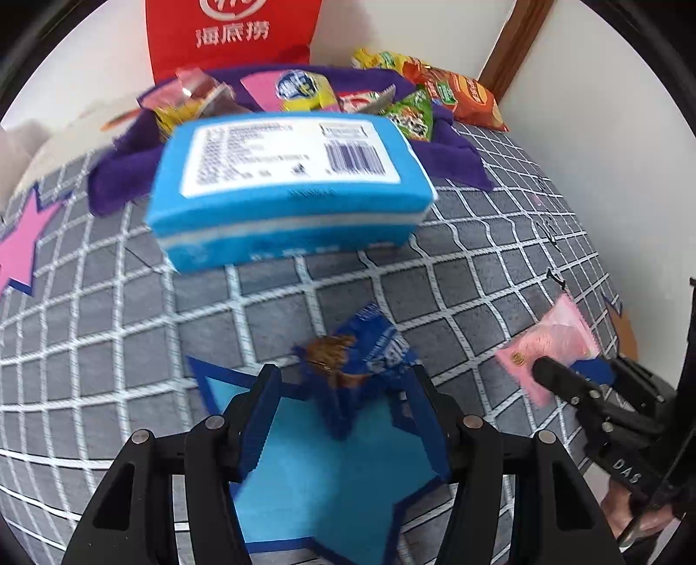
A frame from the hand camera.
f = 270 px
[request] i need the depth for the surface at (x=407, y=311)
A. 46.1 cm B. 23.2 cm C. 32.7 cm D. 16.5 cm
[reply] D
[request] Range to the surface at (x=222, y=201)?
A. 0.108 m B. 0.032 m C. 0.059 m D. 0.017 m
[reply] A
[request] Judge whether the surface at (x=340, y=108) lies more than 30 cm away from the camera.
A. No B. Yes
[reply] A
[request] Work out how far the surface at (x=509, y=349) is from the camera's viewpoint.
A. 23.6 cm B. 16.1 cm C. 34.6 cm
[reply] B
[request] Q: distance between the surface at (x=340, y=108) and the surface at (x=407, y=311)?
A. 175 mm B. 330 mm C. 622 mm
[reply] A
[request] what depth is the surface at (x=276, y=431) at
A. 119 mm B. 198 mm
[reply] A
